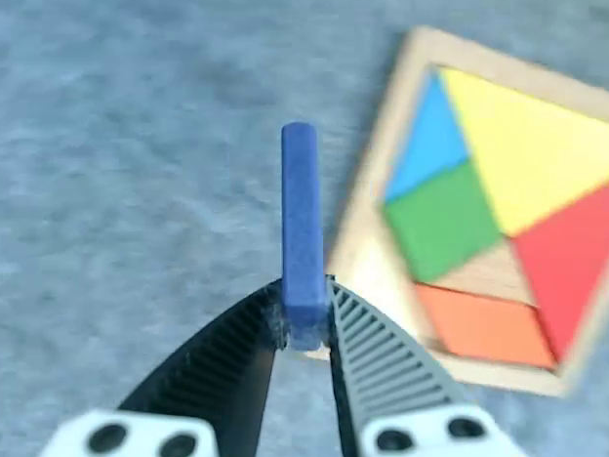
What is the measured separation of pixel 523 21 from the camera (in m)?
0.15

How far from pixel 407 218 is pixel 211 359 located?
8.9cm

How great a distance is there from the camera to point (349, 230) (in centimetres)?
15.5

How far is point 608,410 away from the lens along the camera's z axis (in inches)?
8.14

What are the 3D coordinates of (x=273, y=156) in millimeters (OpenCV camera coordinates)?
(-11, -25, 152)

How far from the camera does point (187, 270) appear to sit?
0.16 metres

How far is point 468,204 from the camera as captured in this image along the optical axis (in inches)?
6.22

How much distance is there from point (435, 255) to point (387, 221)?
0.073 feet

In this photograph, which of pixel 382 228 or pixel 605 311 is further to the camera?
pixel 605 311

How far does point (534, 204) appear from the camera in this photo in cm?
16.2

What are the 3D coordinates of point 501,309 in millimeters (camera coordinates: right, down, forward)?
(77, 31, 172)

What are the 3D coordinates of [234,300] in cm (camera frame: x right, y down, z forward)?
(-2.6, 2.7, 16.3)

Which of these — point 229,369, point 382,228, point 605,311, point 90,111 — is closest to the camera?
point 229,369

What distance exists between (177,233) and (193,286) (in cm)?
2.0

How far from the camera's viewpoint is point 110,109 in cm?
14.1

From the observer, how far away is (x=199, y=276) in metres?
0.16

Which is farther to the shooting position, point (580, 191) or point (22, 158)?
point (580, 191)

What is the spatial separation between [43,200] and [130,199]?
0.03m

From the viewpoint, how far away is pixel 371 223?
156 millimetres

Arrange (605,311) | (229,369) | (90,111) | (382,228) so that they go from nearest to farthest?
(229,369)
(90,111)
(382,228)
(605,311)

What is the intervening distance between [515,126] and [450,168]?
0.03 meters

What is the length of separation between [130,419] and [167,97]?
10.2 centimetres

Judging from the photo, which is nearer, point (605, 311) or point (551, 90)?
point (551, 90)
